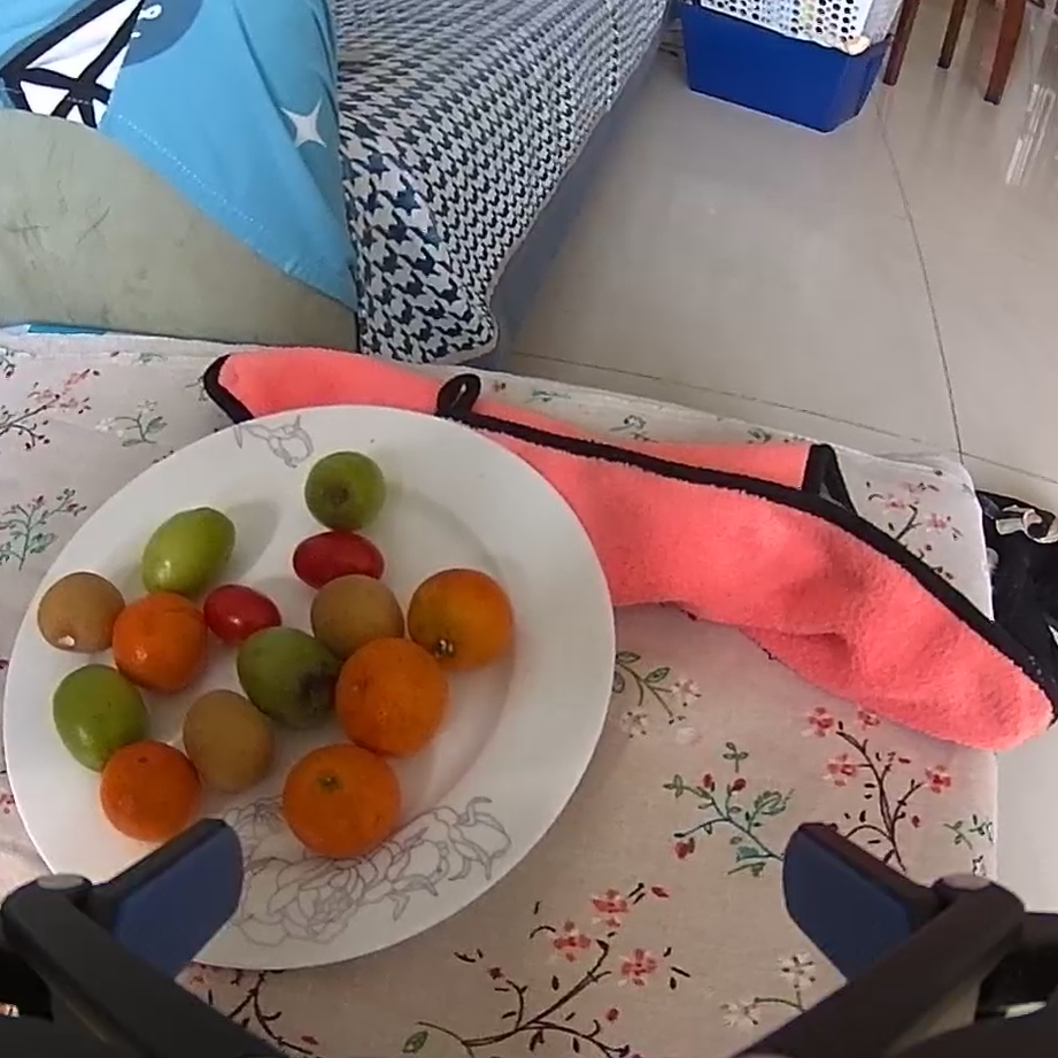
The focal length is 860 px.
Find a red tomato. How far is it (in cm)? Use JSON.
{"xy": [334, 554], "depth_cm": 27.4}
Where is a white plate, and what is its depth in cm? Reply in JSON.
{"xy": [507, 761], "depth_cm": 24.4}
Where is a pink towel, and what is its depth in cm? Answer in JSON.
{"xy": [749, 538], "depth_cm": 26.2}
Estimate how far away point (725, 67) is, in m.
1.387
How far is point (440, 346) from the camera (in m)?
0.570
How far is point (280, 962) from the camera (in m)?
0.212
